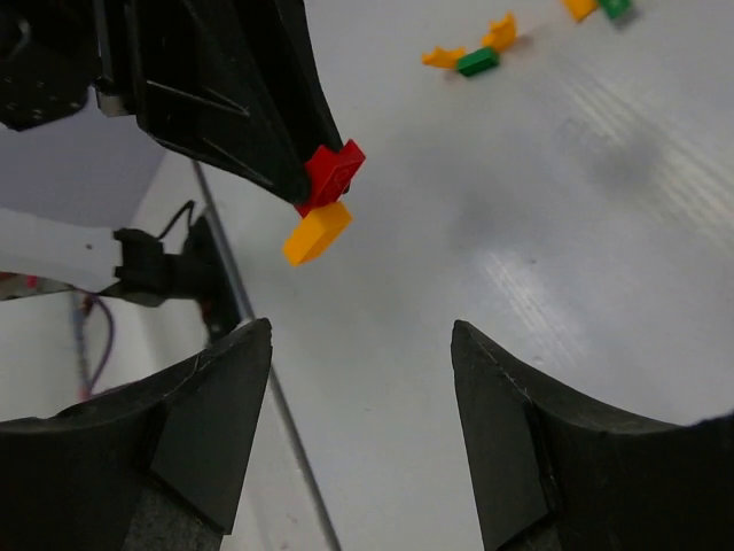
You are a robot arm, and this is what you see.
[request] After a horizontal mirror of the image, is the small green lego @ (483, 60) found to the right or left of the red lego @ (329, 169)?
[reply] left
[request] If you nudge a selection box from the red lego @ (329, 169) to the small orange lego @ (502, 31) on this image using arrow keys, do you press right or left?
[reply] right
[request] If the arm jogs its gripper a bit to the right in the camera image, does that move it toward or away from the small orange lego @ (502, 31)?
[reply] toward
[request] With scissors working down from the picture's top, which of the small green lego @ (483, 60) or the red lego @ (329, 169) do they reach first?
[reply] the small green lego
